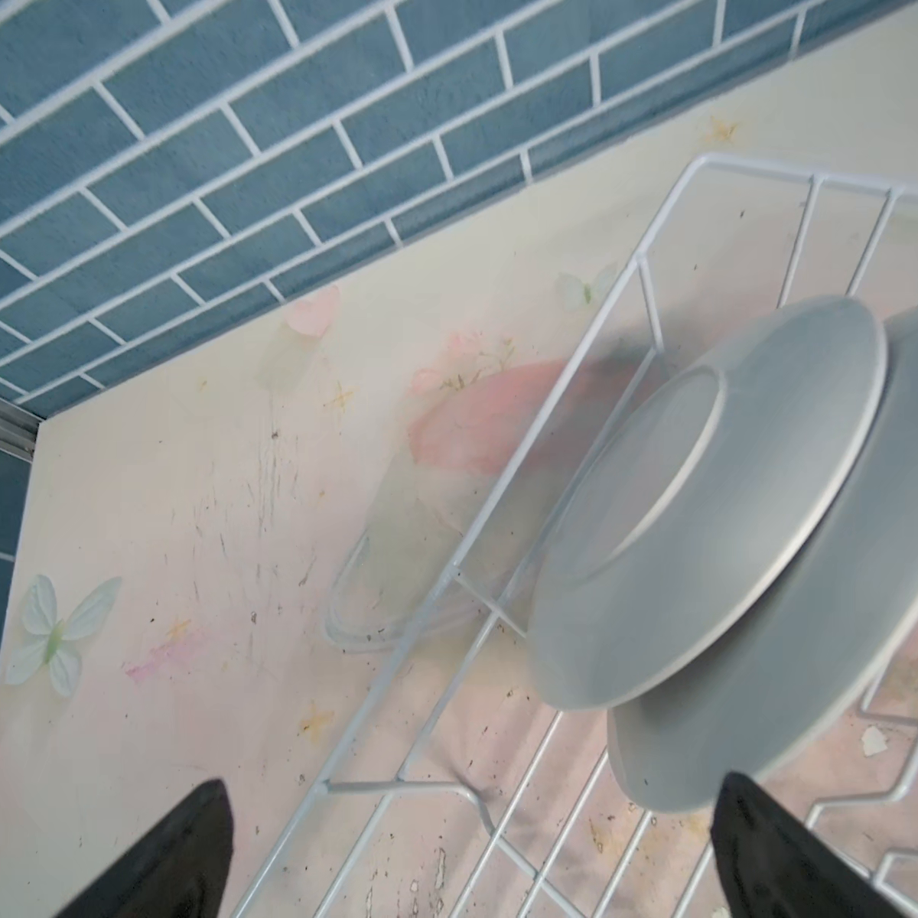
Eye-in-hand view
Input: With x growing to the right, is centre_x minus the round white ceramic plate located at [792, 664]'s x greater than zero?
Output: No
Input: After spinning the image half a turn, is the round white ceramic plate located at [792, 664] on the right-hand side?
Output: No
